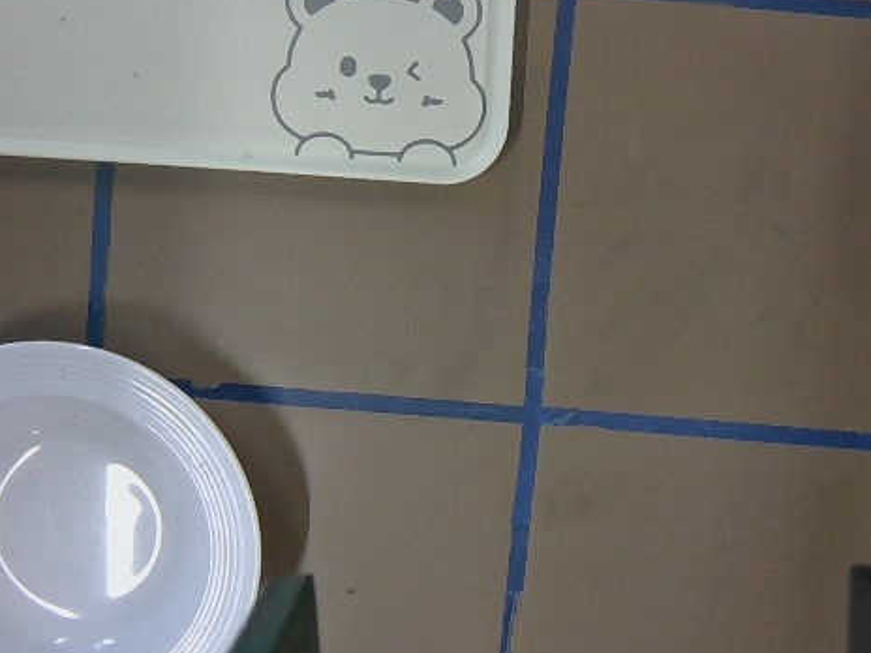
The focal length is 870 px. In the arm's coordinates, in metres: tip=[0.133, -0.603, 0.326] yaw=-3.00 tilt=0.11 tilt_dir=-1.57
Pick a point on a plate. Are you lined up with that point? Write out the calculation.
Plate: at (85, 524)
Spot straight below the gripper: (528, 374)
Error right in the picture ≈ -0.249 m
Error up in the picture ≈ -0.078 m
Picture right, in the arm's axes = (cos(yaw), sin(yaw)) = (cos(-3.00), sin(-3.00)) = (-0.990, -0.141)
Picture up, in the arm's axes = (-sin(yaw), cos(yaw)) = (0.141, -0.990)
Move = error right · picture right + error up · picture up = -0.249 · (-0.990, -0.141) + (-0.078) · (0.141, -0.990) = (0.236, 0.112) m
Target = tip + move = (0.133, -0.603) + (0.236, 0.112) = (0.369, -0.491) m
Distance to move = √(0.236² + 0.112²) = 0.261 m
Lined up (within 0.02 m)? 0.261 ≥ 0.02, so no
